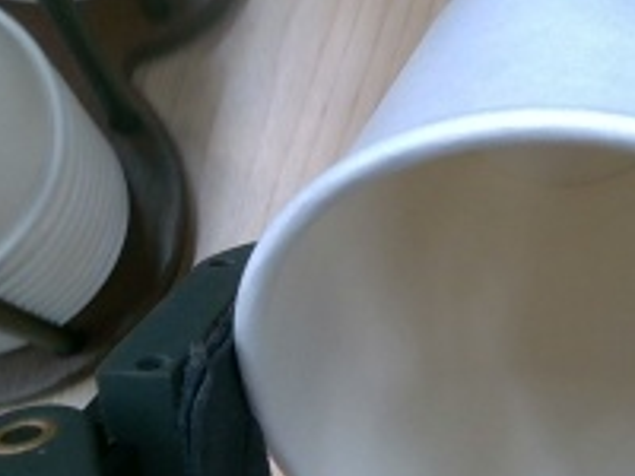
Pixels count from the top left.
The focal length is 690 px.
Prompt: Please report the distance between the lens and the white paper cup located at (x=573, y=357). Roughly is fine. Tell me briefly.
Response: That's 10 centimetres.

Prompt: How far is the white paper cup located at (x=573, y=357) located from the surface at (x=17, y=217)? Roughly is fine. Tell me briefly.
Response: 11 centimetres

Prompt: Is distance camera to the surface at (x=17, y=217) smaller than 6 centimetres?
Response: no

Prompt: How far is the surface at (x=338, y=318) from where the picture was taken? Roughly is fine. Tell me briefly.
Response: 9 centimetres.

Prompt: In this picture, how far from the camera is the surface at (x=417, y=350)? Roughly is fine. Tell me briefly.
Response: Approximately 10 centimetres.

